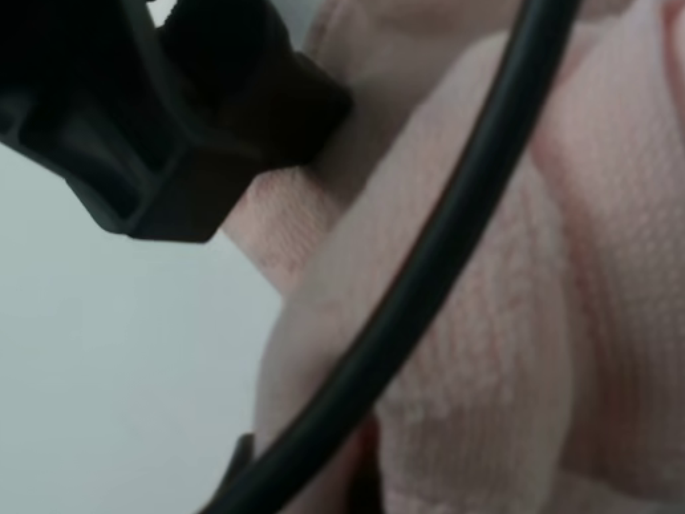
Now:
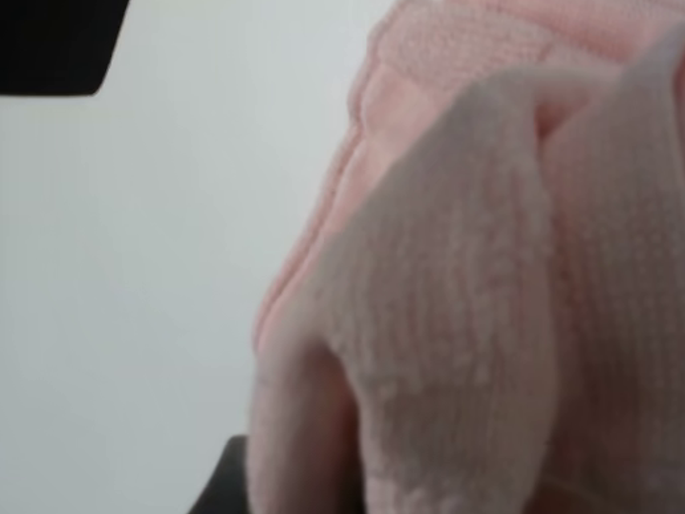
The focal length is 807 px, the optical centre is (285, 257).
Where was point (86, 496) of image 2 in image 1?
out of view
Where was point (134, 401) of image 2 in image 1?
[32, 213]
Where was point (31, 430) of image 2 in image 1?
out of view
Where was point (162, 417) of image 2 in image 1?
[66, 228]
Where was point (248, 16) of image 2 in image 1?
out of view
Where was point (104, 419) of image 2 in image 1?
out of view
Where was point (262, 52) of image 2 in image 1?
out of view
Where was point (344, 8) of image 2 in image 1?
out of view
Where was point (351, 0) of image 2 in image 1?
out of view
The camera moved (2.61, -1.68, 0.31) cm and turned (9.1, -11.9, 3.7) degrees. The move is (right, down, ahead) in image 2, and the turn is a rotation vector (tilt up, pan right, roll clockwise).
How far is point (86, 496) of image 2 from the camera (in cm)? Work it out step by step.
Match in image 1: out of view, so can't triangulate
Depth by eye ≈ 31.1 cm
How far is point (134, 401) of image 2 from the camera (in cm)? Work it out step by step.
Match in image 1: (32, 213)
Lens distortion: small
With the camera's turn undone = (32, 213) rotated by (-9.1, 11.9, -3.7) degrees = (208, 352)
Parallax in x = 208 - 134 = 74 px
Pixels from centre = 208 - 285 = -77 px
Depth = (focal length × move right - pixels from centre × move ahead) / parallax = (807 × 2.61 - (-77) × 0.31) / 74 = (2106.27 - (-23.87)) / 74 = 2130.14 / 74 = 28.8 cm
